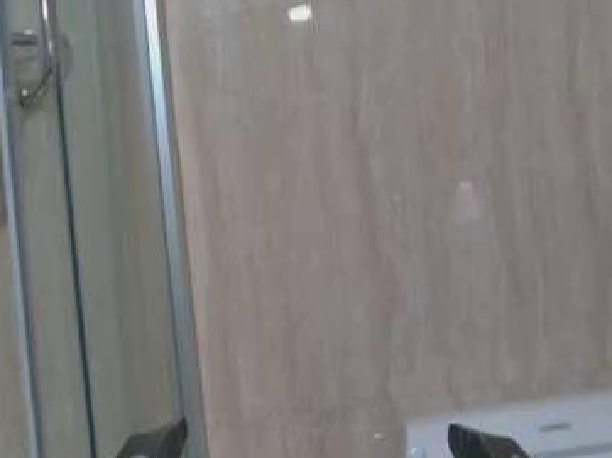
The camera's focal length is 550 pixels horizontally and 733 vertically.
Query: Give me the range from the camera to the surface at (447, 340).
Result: 38.4 inches.
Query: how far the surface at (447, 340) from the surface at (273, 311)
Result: 12.3 inches.
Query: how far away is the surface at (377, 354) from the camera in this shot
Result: 38.5 inches.
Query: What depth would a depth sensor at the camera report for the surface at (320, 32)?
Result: 40.7 inches.
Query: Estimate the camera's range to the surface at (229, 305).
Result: 39.4 inches.
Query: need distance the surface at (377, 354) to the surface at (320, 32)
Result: 17.9 inches.
